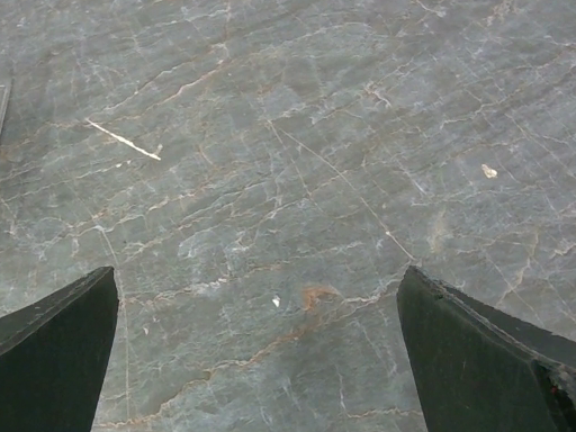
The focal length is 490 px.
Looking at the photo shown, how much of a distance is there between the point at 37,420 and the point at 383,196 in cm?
22.6

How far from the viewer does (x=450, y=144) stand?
0.978ft

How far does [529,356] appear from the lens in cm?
8.3

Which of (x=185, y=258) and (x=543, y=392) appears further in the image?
(x=185, y=258)

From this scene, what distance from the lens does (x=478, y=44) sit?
13.05 inches

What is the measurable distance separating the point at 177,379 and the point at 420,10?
0.961ft

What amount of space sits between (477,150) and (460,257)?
0.070m

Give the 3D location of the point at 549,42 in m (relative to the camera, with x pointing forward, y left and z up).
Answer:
(0.327, -0.171, 0.114)

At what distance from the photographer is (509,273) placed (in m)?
0.260

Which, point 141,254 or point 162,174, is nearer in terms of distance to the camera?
point 141,254

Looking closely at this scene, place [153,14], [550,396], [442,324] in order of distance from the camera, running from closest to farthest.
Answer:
[550,396], [442,324], [153,14]

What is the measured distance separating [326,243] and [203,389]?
0.336 feet

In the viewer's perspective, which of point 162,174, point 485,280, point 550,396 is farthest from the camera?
point 162,174

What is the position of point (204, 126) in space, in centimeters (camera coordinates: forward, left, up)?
(32.0, 5.6, 5.9)

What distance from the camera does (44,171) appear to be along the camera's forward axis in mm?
315

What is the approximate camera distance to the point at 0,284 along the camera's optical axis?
0.281 m

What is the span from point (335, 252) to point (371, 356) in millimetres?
59

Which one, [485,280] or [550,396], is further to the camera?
[485,280]

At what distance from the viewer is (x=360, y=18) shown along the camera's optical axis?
0.351 meters

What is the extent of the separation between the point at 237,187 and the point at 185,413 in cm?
13.1

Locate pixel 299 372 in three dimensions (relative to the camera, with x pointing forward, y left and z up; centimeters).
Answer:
(24.5, -0.6, -7.9)

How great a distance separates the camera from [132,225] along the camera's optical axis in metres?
0.291

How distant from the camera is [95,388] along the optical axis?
0.125m
